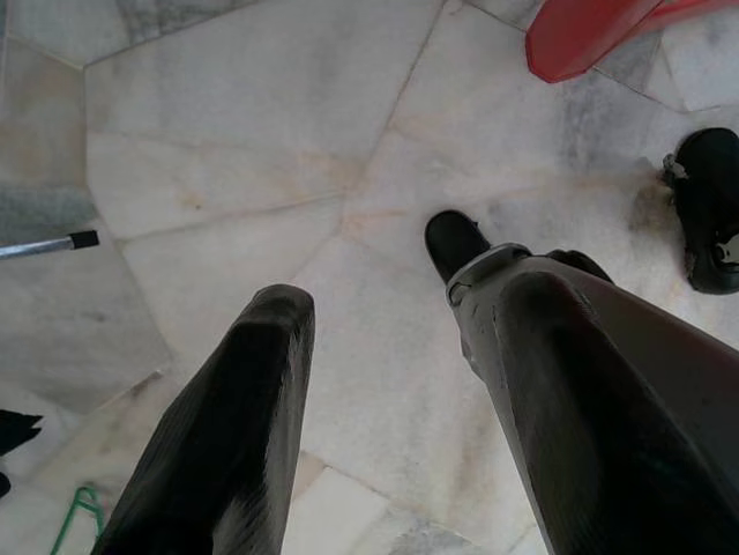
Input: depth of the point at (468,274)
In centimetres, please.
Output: 42.8
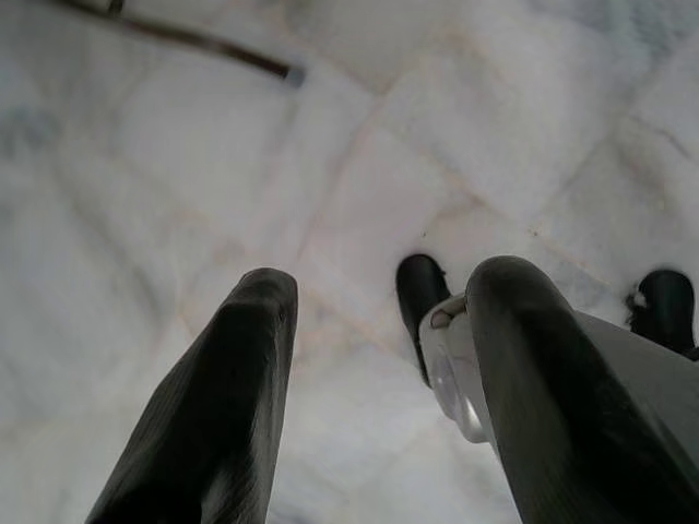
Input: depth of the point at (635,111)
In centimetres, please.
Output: 58.9
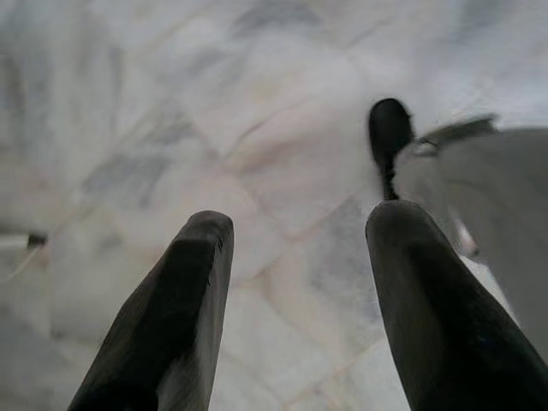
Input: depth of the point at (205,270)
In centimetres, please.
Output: 6.8
